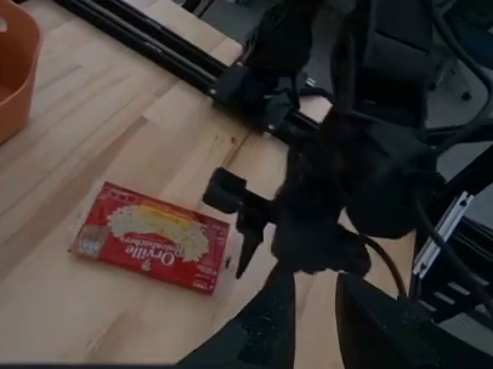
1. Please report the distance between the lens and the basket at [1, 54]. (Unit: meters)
I'd estimate 0.448 m.
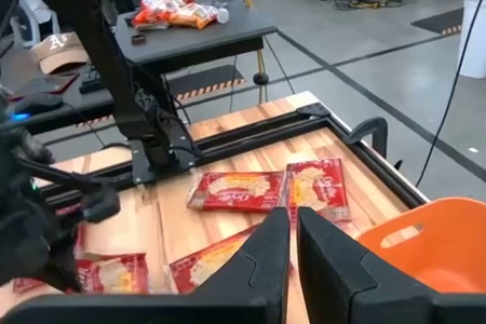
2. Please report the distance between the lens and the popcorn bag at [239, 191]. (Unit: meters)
I'd estimate 0.637 m.
